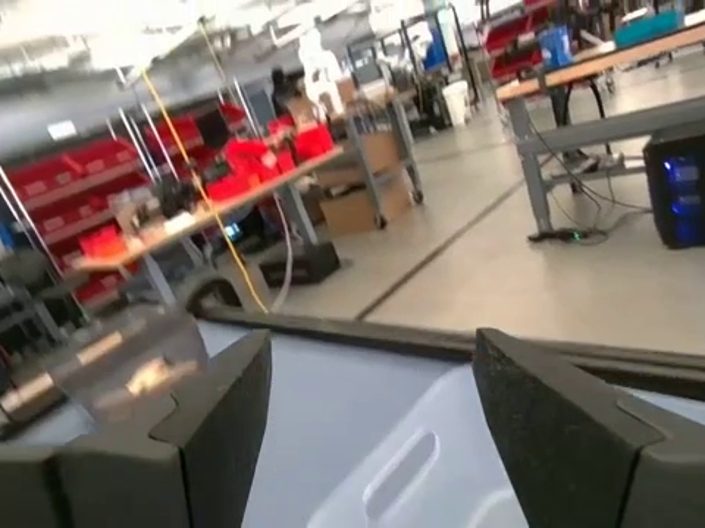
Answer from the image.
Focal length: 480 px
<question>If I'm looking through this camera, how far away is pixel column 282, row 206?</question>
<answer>341 cm.</answer>
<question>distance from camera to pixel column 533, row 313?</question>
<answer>206 cm.</answer>
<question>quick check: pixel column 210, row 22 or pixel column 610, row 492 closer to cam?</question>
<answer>Pixel column 610, row 492.</answer>
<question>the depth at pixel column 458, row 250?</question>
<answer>297 cm.</answer>
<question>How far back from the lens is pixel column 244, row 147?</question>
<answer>290 cm.</answer>
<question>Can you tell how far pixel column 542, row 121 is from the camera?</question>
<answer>280 cm.</answer>
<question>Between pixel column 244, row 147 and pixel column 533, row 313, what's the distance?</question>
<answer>190 cm.</answer>
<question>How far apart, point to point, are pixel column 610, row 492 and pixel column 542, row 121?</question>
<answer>306 cm.</answer>
